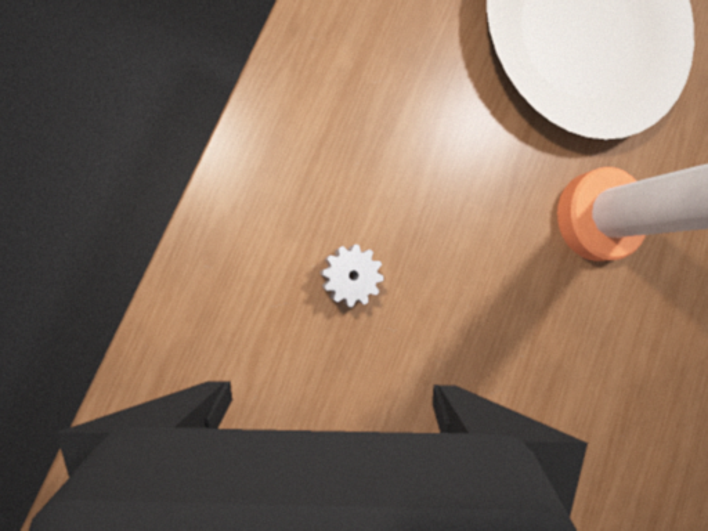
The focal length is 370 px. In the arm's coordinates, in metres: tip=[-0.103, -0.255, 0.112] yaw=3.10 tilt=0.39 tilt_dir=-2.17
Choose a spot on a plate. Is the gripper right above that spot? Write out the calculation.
Plate: pixel (596, 60)
Where the gripper would land: (303, 329)
Gap right in the picture ≈ 0.288 m
Gap up in the picture ≈ 0.268 m
Picture right, in the arm's axes = (cos(yaw), sin(yaw)) = (cos(3.10), sin(3.10)) = (-0.999, 0.042)
Picture up, in the arm's axes = (-sin(yaw), cos(yaw)) = (-0.042, -0.999)
Move = gap right · picture right + gap up · picture up = 0.288 · (-0.999, 0.042) + 0.268 · (-0.042, -0.999) = (-0.299, -0.256) m
New position = tip + move = (-0.103, -0.255) + (-0.299, -0.256) = (-0.402, -0.511) m
Length of the move = √((-0.299)² + (-0.256)²) = 0.394 m
Lined up (within 0.02 m)? 0.394 ≥ 0.02, so no
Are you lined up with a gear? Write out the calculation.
Gear: pixel (361, 275)
Where the gripper would land: (303, 329)
Gap right in the picture ≈ 0.044 m
Gap up in the picture ≈ 0.046 m
Picture right, in the arm's axes = (cos(yaw), sin(yaw)) = (cos(3.10), sin(3.10)) = (-0.999, 0.042)
Picture up, in the arm's axes = (-sin(yaw), cos(yaw)) = (-0.042, -0.999)
Move = gap right · picture right + gap up · picture up = 0.044 · (-0.999, 0.042) + 0.046 · (-0.042, -0.999) = (-0.046, -0.044) m
New position = tip + move = (-0.103, -0.255) + (-0.046, -0.044) = (-0.149, -0.299) m
Length of the move = √((-0.046)² + (-0.044)²) = 0.064 m
Lined up (within 0.02 m)? 0.064 ≥ 0.02, so no
